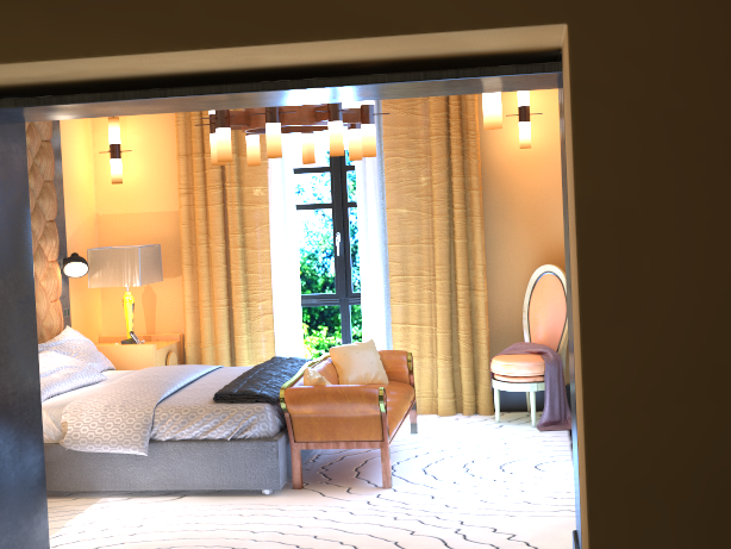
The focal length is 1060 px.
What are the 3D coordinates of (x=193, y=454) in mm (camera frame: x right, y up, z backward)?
(-995, -1039, -6143)

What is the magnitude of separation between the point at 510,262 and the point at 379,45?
4750 millimetres

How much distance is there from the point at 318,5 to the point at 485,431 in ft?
15.2

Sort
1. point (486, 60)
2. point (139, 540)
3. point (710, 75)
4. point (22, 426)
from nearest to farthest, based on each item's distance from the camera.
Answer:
point (710, 75) → point (486, 60) → point (22, 426) → point (139, 540)

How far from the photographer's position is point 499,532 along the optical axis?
523 cm

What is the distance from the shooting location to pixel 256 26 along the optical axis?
3.55 meters

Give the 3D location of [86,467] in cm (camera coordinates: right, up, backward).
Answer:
(-164, -113, -624)

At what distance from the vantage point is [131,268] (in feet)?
26.2

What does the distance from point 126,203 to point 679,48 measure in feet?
20.0

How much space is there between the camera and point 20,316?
4800mm

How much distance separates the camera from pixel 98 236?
8.74m

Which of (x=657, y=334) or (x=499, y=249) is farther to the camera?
(x=499, y=249)

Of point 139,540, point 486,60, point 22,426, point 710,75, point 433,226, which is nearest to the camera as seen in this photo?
point 710,75

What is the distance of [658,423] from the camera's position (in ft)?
11.3

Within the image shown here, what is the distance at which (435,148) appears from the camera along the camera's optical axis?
8.05 m

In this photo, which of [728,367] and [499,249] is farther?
[499,249]

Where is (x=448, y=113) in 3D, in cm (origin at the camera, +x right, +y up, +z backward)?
(64, 124, -808)

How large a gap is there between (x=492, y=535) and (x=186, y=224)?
4.17 meters

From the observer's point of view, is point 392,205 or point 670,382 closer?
point 670,382

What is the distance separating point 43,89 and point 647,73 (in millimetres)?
2515

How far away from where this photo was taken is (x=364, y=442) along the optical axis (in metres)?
6.15

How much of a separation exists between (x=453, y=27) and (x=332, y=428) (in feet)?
10.7

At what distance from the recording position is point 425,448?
7.12 m
